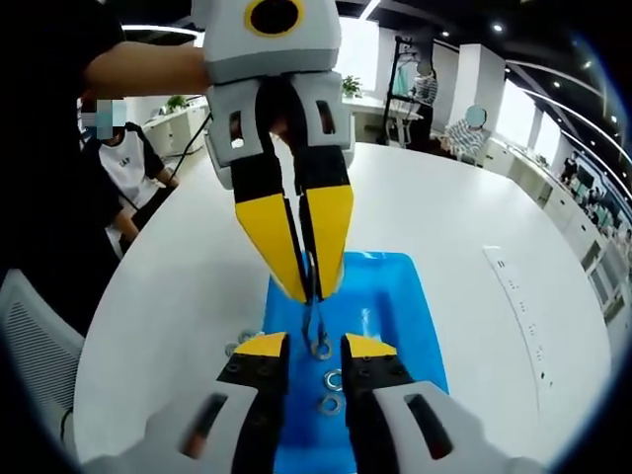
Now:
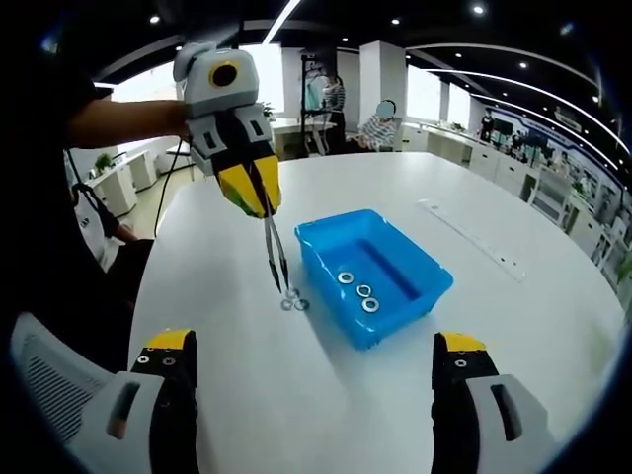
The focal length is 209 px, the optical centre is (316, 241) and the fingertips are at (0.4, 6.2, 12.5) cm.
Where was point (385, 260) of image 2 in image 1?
[392, 329]
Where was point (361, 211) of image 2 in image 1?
[398, 255]
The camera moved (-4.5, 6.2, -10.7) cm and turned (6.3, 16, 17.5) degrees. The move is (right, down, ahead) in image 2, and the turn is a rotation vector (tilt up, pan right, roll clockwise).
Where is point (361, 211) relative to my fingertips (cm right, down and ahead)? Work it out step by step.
Same point in image 1: (398, 255)
Lens distortion: small
With the camera's turn undone = (398, 255) rotated by (-6.3, -16, -17.5) degrees = (341, 261)
Disparity in y = 261 − 211 = 50 px
Pixels from centre = 261 − 241 = 20 px
Depth = (focal length × move down − pixels from centre × move ahead) / disparity = (209 × 6.2 − 20 × (-10.7)) / 50 = (1295.8 − (-214)) / 50 = 1509.8 / 50 = 30.2 cm
Right of the camera ≈ 6.7 cm
Down from the camera ≈ -4.4 cm
From the fingertips = (right, down, depth) − fingertips = (6.7, -4.4, 30.2) − (0.4, 6.2, 12.5) = (6.3, -10.6, 17.7) cm
Between the fingers? no
